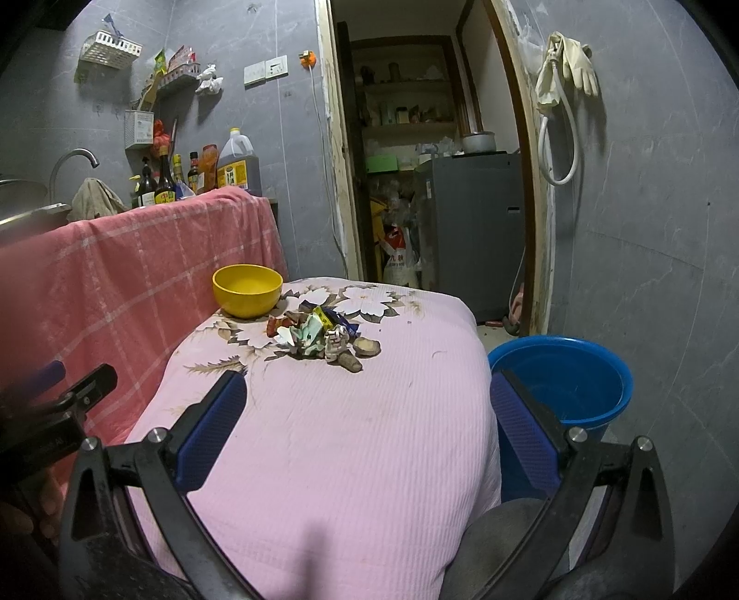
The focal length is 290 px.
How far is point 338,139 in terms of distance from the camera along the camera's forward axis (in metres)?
0.834

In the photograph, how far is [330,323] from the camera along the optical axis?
0.430m

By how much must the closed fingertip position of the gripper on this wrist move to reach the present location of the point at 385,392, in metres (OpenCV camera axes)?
(0.022, 0.072, 0.171)

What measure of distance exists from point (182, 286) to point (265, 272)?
0.605 ft

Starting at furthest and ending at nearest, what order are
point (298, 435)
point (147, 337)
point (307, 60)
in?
1. point (307, 60)
2. point (147, 337)
3. point (298, 435)

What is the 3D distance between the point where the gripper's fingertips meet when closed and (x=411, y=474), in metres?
0.133

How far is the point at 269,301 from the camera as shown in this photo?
1.632 feet

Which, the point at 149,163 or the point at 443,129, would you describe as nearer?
the point at 149,163

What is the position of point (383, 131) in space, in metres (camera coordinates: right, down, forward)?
(0.149, -1.273, 1.972)

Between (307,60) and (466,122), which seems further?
(466,122)

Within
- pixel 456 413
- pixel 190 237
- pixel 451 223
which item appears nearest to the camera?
pixel 456 413

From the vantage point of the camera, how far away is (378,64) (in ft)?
5.685

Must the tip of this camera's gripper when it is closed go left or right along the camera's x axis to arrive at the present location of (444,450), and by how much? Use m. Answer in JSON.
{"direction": "right", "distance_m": 0.071}

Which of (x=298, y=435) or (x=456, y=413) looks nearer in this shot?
(x=298, y=435)

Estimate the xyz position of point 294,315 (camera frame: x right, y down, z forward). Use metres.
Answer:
(-0.104, 0.033, 0.415)

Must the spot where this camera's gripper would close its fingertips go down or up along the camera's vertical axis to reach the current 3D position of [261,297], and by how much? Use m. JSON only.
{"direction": "up", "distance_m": 0.030}

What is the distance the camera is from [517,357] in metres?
0.479

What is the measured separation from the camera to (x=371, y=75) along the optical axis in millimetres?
1759

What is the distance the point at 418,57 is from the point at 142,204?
2.214m

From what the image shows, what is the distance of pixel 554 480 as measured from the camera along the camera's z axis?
52mm

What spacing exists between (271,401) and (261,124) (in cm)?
92.3

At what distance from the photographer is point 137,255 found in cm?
32.8

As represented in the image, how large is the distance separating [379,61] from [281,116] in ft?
5.307

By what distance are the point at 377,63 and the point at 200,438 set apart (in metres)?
2.527

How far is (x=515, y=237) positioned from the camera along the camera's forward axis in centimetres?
122.8

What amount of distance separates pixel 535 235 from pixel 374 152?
1535 mm

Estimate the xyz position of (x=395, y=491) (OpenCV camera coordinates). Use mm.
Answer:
(24, 151, 177)
